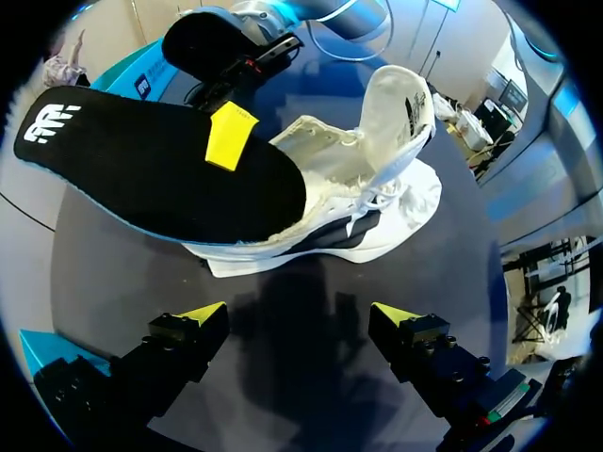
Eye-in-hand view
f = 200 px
Guess how far point column 257, row 337 is from the lens. Give it in centimeters. Tell me briefly.

Depth: 18.2 cm.

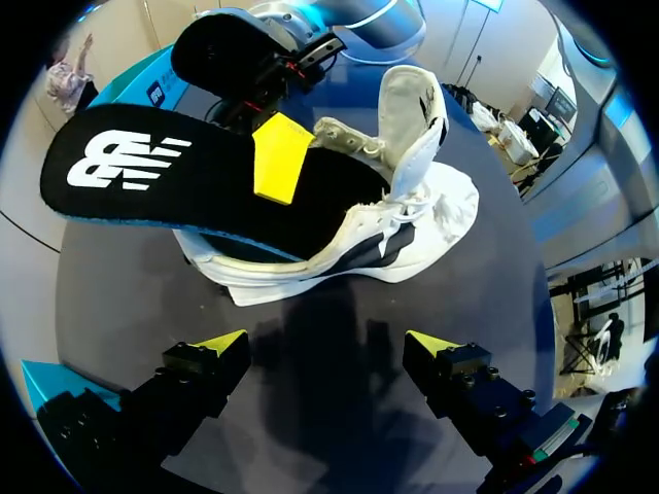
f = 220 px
Guess how far point column 313, row 68 is from the lens. Give it in centimeters. Tell me briefly.

Depth: 10.6 cm.

